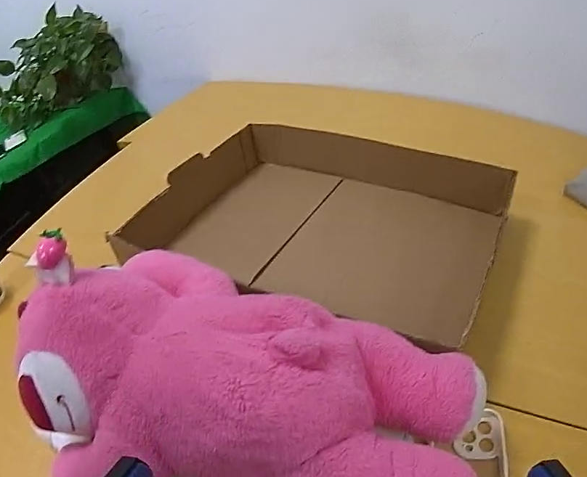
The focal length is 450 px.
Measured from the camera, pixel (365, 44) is 40.7 inches away.
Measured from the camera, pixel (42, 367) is 10.6 inches away.
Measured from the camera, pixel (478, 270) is 21.4 inches away.
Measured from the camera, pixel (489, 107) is 38.7 inches away.
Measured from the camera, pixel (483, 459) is 13.8 inches away.
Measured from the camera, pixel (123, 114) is 57.1 inches away.
